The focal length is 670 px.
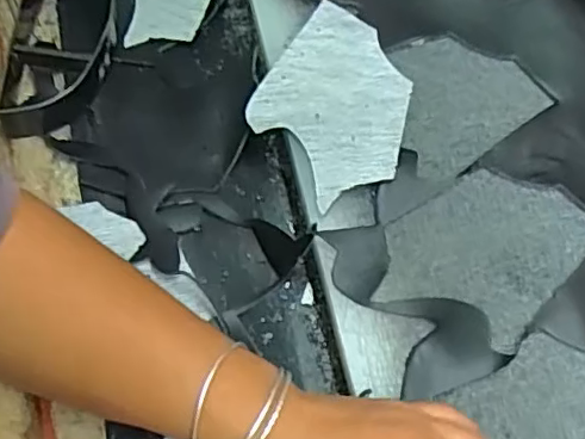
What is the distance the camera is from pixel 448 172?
440 millimetres

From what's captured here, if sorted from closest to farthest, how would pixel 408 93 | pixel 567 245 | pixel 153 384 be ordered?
pixel 153 384 < pixel 567 245 < pixel 408 93

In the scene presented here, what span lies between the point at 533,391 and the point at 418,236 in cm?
11.6

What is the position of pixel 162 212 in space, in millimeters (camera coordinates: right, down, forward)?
(-87, -4, 460)

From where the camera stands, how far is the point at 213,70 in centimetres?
51.9

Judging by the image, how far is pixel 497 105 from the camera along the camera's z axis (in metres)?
0.457

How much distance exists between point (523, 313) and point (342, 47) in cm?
21.8

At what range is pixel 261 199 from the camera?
47.5cm

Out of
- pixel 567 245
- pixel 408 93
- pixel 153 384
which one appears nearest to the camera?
pixel 153 384

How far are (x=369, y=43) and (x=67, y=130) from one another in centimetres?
21.9

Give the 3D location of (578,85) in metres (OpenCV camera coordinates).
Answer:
(0.198, -0.092, 0.462)

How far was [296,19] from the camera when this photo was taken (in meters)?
0.488

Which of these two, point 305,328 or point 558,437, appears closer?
point 558,437

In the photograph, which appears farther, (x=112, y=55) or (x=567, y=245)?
(x=112, y=55)

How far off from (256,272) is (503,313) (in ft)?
0.533

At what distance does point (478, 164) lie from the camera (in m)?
0.441

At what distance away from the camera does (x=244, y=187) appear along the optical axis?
1.572 feet

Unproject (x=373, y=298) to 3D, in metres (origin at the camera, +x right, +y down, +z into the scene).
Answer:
(0.049, 0.048, 0.403)

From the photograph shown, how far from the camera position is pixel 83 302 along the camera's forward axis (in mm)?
319

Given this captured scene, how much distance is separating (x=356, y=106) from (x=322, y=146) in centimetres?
3.8

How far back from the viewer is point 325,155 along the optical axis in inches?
17.52

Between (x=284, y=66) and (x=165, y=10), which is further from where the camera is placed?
(x=165, y=10)

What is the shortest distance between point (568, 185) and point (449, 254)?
0.092 metres
